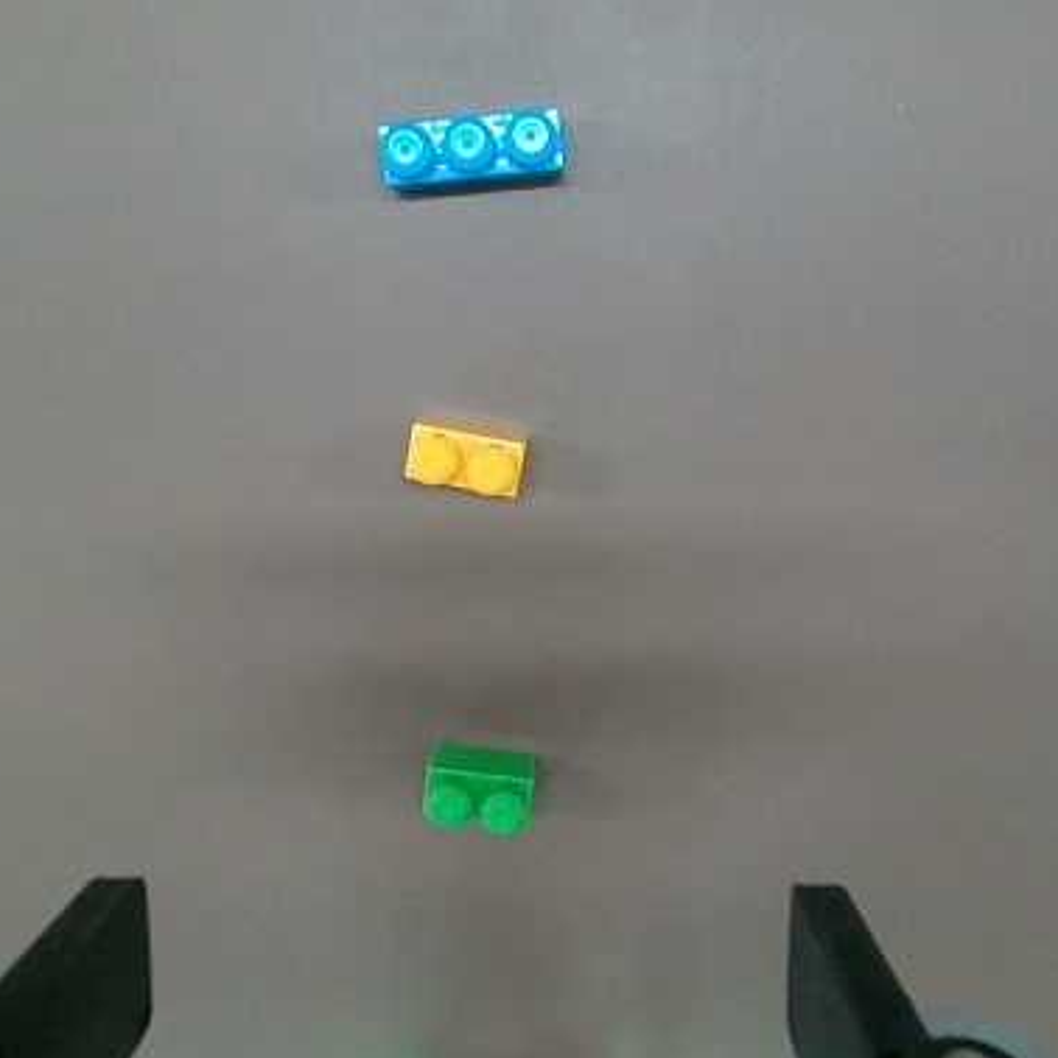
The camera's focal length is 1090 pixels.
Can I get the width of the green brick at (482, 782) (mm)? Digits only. 45
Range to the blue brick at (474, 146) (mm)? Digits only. 552
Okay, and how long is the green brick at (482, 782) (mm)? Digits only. 65
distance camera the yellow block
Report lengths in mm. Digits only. 592
